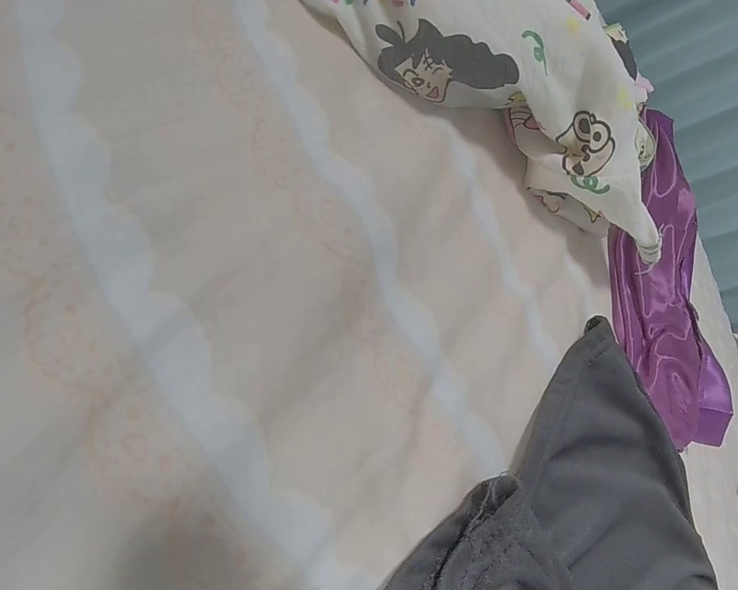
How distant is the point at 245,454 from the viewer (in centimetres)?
9.8

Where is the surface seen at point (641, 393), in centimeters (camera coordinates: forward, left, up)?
(21.8, -17.1, -5.8)

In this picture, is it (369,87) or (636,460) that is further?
(636,460)

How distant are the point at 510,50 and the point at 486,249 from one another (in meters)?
0.090

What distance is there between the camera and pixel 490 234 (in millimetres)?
198

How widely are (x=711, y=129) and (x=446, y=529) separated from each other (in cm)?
159.5

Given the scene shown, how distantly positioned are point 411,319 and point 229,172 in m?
0.075

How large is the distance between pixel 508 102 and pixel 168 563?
0.241m

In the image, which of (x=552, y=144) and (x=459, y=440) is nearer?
(x=459, y=440)

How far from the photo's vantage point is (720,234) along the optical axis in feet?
3.731

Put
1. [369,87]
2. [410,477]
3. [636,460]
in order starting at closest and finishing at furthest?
[410,477], [369,87], [636,460]

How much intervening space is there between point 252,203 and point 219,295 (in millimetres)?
31

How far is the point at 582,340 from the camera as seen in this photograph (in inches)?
8.25

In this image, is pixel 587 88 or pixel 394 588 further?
pixel 587 88

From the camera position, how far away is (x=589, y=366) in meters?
0.203

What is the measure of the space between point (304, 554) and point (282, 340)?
5.7 cm

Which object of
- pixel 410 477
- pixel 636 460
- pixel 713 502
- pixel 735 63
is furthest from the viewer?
pixel 735 63

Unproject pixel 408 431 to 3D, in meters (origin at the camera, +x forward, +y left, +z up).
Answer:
(0.128, -0.011, -0.043)

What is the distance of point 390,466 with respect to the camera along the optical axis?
0.390ft

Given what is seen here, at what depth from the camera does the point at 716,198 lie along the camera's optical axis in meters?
1.118

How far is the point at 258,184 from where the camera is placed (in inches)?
5.15

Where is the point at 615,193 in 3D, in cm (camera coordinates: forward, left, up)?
(20.5, -13.0, 6.4)

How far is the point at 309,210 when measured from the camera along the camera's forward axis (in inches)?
5.45
